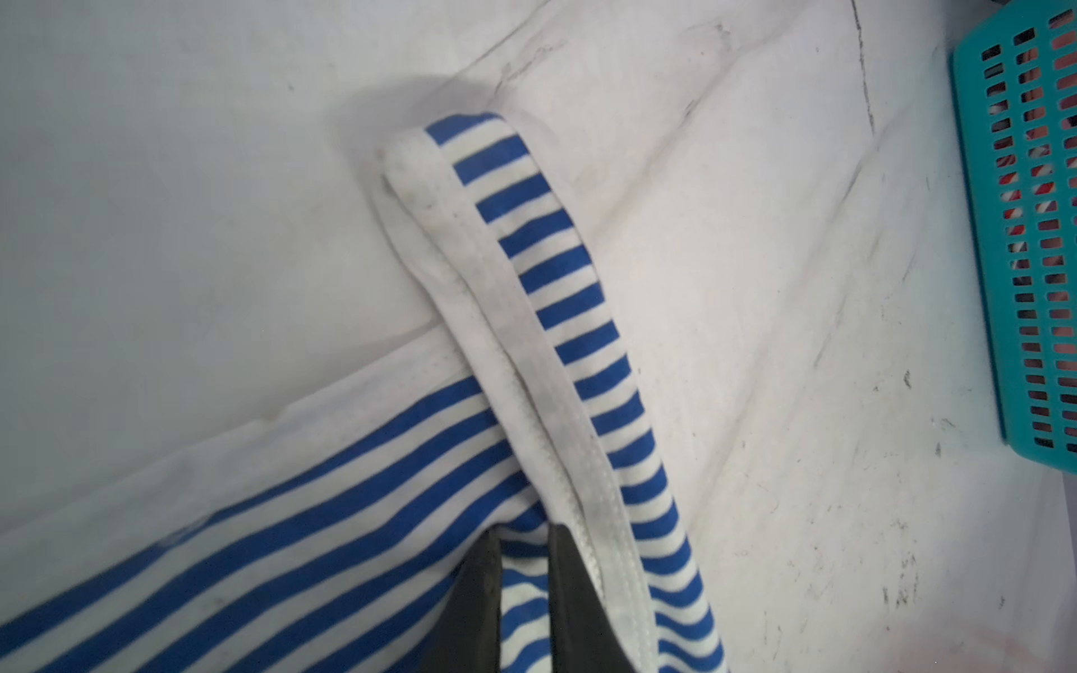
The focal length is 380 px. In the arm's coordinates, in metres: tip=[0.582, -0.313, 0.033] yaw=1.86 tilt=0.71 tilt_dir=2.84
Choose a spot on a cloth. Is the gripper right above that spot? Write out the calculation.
Cloth: at (274, 552)
Where the gripper would land: (520, 545)
Error right in the image ≈ -0.053 m
Error up in the image ≈ 0.007 m
Image right, in the arm's axes = (cos(yaw), sin(yaw)) = (cos(1.86), sin(1.86)) = (-0.285, 0.958)
Image up, in the arm's axes = (-sin(yaw), cos(yaw)) = (-0.958, -0.285)
Move = error right × image right + error up × image up = -0.053 × (-0.285, 0.958) + 0.007 × (-0.958, -0.285) = (0.008, -0.053) m
Goal = tip + move = (0.582, -0.313) + (0.008, -0.053) = (0.590, -0.366) m
Length of the move = √(0.008² + (-0.053)²) = 0.054 m
Lined up (within 0.02 m)? 0.054 ≥ 0.02, so no
